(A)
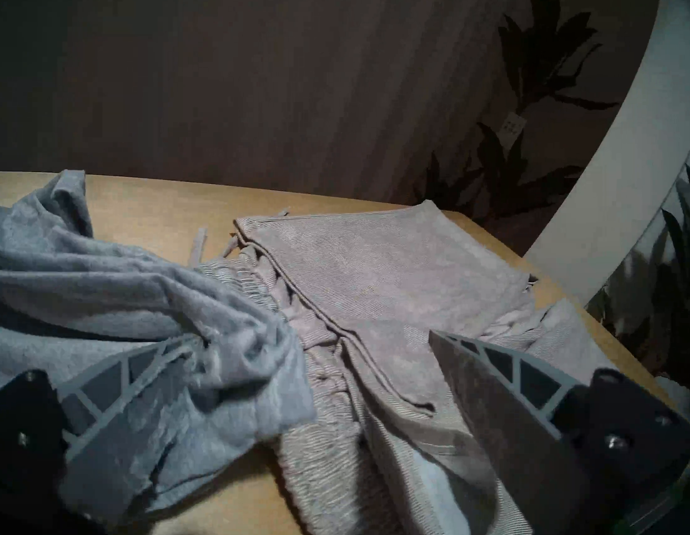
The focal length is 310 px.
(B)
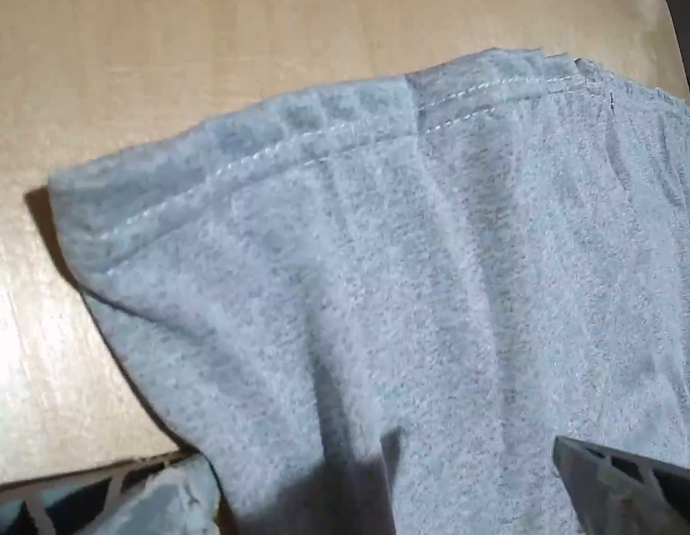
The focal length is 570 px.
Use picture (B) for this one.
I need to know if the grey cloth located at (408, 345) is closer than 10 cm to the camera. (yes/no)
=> No
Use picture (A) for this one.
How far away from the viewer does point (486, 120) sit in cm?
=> It's about 111.8 cm away.
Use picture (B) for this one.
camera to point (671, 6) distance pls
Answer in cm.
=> Roughly 91.2 cm from the viewpoint.
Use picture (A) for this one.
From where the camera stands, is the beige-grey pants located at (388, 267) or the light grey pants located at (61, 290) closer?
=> It's the light grey pants.
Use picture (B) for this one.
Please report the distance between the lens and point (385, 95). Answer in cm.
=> It's about 15.7 cm away.
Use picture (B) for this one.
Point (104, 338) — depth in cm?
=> About 10.2 cm.
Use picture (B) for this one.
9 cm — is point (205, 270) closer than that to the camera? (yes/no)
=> No
